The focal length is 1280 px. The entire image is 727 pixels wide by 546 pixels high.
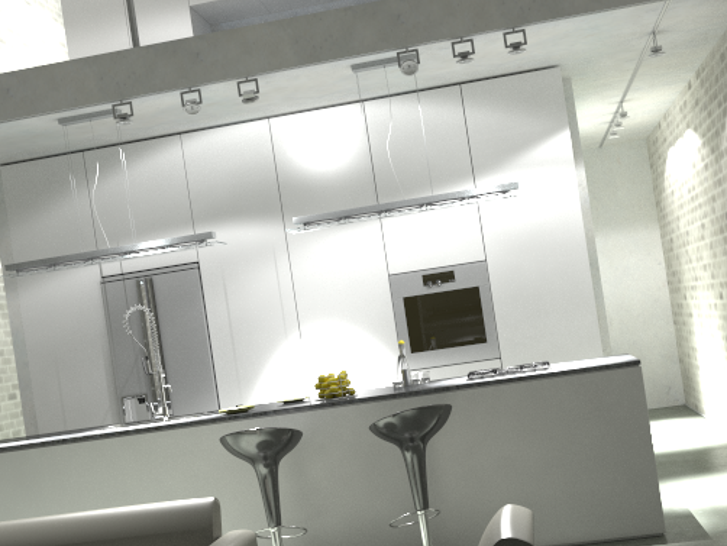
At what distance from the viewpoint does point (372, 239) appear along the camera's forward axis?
30.4ft

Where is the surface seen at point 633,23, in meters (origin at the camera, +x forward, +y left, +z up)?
(8.15, -1.67, 1.54)

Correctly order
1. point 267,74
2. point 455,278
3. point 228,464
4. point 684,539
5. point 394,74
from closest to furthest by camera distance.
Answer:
point 684,539 < point 228,464 < point 267,74 < point 394,74 < point 455,278

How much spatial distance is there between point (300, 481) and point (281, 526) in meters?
0.46

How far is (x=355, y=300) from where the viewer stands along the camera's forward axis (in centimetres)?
927

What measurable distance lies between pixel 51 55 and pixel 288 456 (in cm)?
680

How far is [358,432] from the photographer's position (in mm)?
7330

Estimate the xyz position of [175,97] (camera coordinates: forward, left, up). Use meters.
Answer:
(8.20, 1.20, 1.12)

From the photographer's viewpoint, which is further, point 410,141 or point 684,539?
point 410,141

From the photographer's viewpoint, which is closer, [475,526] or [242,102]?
[475,526]

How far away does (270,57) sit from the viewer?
7855 millimetres

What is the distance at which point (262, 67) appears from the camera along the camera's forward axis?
7.86 metres

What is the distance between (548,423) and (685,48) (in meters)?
3.44

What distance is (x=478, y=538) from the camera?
285 inches

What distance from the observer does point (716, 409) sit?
1204cm

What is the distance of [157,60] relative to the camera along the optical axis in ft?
26.1

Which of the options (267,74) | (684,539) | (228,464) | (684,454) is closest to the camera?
(684,539)

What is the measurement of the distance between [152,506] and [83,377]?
388cm

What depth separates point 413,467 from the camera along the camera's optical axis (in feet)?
22.2

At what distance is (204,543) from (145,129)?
13.9 feet

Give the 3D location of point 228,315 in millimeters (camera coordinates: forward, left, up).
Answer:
(9380, 995, -309)

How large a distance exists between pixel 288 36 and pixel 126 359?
2.92 metres

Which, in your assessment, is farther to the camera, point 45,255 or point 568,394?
point 45,255
